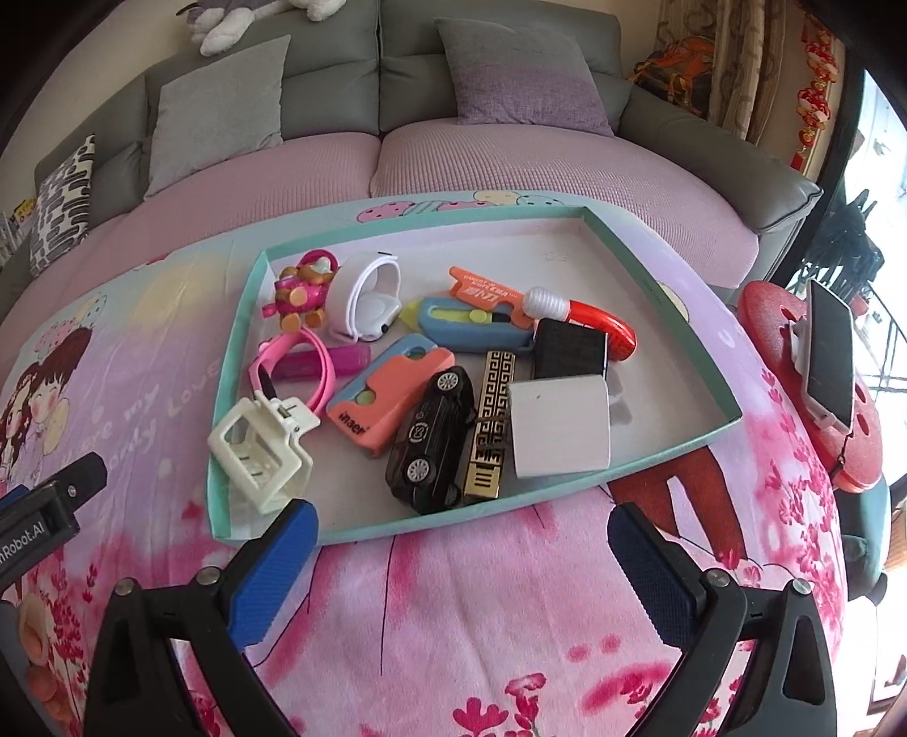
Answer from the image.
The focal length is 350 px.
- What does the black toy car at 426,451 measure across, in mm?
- 31 mm
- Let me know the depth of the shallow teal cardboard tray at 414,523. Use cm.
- 13.1 cm
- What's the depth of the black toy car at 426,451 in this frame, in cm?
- 14.3 cm
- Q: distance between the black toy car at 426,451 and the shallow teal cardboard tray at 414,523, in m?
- 0.030 m
